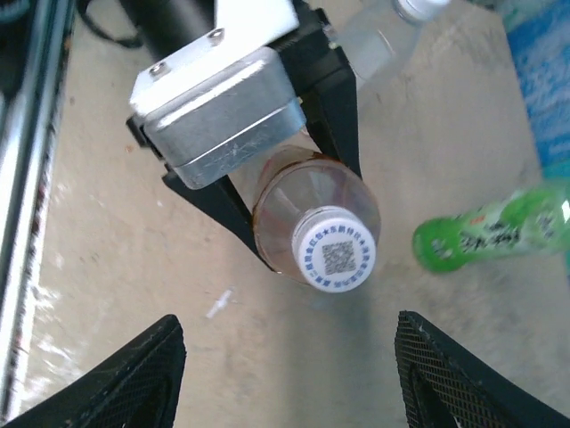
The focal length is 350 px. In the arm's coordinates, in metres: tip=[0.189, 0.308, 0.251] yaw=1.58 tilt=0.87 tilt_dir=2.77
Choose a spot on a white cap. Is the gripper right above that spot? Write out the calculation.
White cap: pixel (335, 259)
Where the gripper would land: (180, 325)
Gap right in the image ≈ 0.026 m
Gap up in the image ≈ 0.025 m
Image right, in the arm's axes = (cos(yaw), sin(yaw)) = (cos(1.58), sin(1.58)) = (-0.009, 1.000)
Image up, in the arm's axes = (-sin(yaw), cos(yaw)) = (-1.000, -0.009)
Move = gap right × image right + gap up × image up = 0.026 × (-0.009, 1.000) + 0.025 × (-1.000, -0.009) = (-0.025, 0.026) m
Target = tip + move = (0.189, 0.308) + (-0.025, 0.026) = (0.164, 0.334) m
Length of the move = √((-0.025)² + 0.026²) = 0.036 m
Lined up (within 0.02 m)? 0.036 ≥ 0.02, so no
